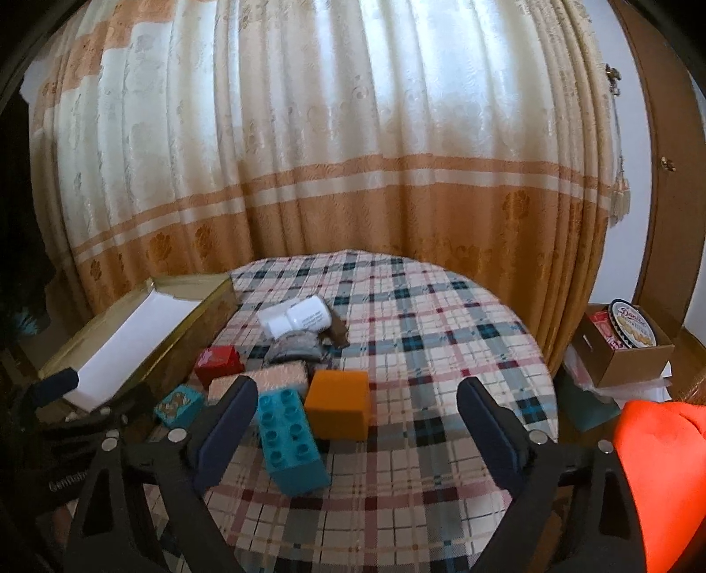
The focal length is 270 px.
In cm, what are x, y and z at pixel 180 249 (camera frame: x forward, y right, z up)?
(66.1, -51.3, 15.8)

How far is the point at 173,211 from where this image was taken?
2.007 ft

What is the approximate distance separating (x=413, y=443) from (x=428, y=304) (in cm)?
19.4

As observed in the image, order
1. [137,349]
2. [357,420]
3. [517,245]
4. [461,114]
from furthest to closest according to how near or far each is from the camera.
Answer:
1. [517,245]
2. [461,114]
3. [137,349]
4. [357,420]

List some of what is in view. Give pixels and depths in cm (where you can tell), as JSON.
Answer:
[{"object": "blue studded brick", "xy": [289, 441], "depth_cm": 14.2}, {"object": "biscuit tin", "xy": [631, 335]}, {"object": "white tube", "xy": [305, 318], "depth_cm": 24.9}, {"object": "orange cube", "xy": [339, 410], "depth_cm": 16.5}]

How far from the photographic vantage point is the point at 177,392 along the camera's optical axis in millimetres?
188

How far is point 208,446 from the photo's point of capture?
0.06 meters

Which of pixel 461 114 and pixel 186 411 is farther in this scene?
pixel 461 114

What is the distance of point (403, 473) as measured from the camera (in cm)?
14.6

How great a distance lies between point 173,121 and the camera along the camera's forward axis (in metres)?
0.41

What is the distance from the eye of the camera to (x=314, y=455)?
13.2cm

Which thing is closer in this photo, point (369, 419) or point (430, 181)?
point (369, 419)

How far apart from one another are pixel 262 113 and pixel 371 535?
0.66m

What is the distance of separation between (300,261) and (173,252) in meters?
0.45

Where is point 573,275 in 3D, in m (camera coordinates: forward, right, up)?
(0.543, 0.575, 0.074)

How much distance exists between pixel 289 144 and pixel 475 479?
0.59 metres

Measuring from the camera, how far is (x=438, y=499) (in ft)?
0.40

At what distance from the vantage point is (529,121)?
0.43m
